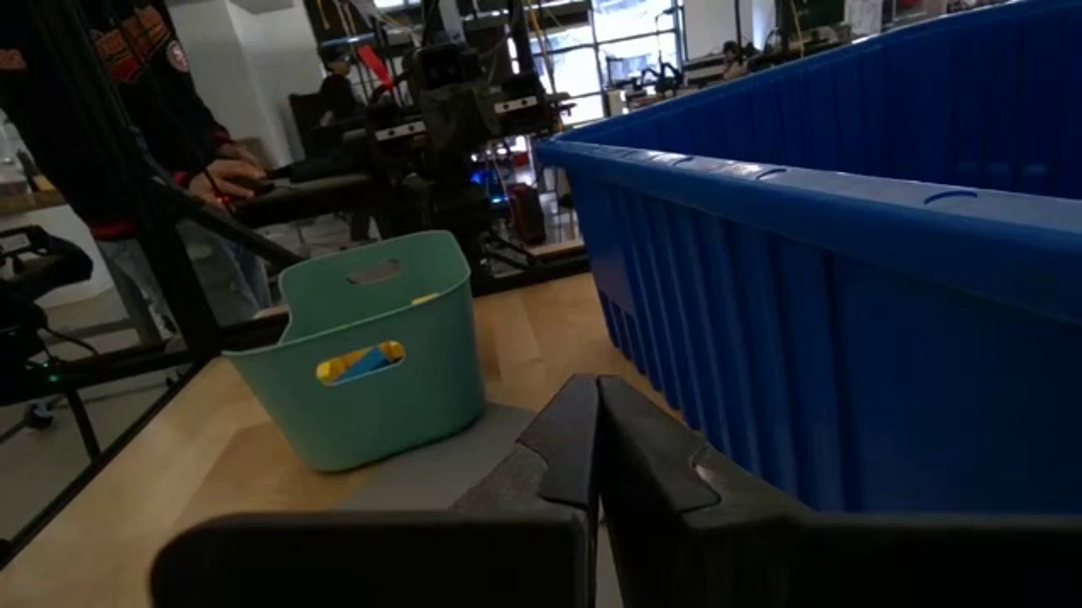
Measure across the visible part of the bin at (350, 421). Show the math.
Real size ≈ 16.1 cm
Edge pixels: (252, 388), (473, 319)
Apparent size = sqrt((473 - 252)^2 + (388 - 319)^2) = 232 px
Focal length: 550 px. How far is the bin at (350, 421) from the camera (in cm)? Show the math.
Depth = focal length * real size / apparent size = 550 * 16.1 / 232 = 38.2 cm
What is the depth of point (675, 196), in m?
0.234
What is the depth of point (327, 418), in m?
0.393
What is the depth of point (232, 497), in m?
0.426
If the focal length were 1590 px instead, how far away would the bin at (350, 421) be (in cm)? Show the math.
Depth = focal length * real size / apparent size = 1590 * 16.1 / 232 = 110.3 cm
